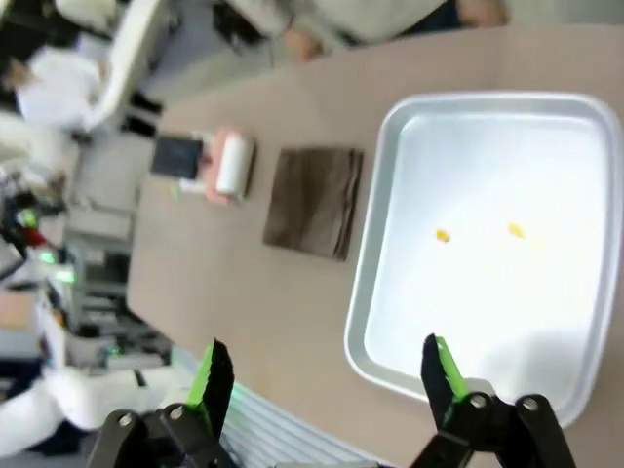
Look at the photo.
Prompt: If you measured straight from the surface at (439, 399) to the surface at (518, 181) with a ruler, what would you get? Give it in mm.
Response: Around 325 mm.

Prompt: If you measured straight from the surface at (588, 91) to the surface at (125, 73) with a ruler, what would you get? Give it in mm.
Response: Around 1633 mm.

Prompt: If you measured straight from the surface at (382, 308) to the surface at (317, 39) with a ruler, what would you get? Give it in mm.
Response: Around 552 mm.

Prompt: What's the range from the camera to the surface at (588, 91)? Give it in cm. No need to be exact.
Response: Around 29 cm.

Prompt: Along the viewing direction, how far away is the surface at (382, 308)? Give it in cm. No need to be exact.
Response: Around 43 cm.

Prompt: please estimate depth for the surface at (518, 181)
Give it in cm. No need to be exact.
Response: Around 35 cm.

